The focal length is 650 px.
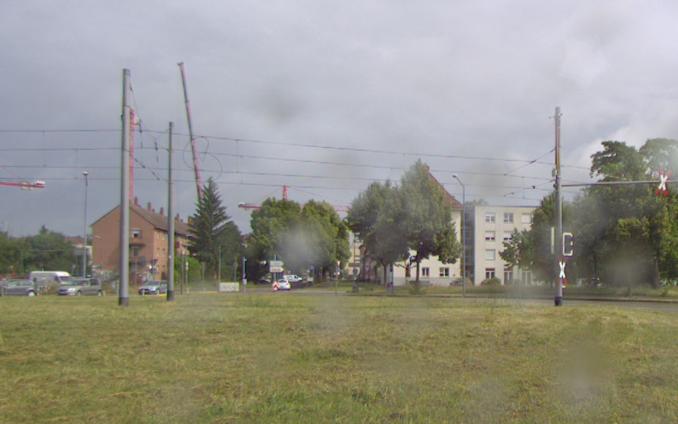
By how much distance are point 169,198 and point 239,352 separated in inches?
1045

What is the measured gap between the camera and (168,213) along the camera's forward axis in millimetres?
34445

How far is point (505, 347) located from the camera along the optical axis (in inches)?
377

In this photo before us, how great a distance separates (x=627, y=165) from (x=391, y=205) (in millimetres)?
20729

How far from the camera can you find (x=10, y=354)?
9.12 metres

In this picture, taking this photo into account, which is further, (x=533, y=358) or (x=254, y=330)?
(x=254, y=330)

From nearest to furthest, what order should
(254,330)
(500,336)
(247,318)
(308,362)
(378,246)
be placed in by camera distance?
(308,362) → (500,336) → (254,330) → (247,318) → (378,246)

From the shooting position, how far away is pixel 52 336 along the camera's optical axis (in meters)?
10.6

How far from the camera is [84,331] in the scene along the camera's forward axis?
37.7ft

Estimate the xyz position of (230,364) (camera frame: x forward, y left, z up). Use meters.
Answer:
(8.29, 1.34, -1.83)

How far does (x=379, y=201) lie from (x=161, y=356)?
53129 millimetres

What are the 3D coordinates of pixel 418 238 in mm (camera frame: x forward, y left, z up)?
(61882, -7684, -2352)

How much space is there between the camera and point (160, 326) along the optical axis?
12.3 meters

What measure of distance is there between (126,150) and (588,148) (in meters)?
44.6

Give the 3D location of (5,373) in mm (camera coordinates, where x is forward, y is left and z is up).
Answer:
(7538, 3582, -1702)

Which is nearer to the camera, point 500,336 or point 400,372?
point 400,372

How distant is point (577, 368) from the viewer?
7661mm

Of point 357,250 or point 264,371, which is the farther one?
point 357,250

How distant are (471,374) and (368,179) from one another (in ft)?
215

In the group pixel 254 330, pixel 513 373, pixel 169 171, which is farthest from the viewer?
pixel 169 171

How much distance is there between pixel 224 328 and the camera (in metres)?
12.2

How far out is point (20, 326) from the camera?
39.9 ft

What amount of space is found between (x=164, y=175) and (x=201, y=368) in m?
26.9
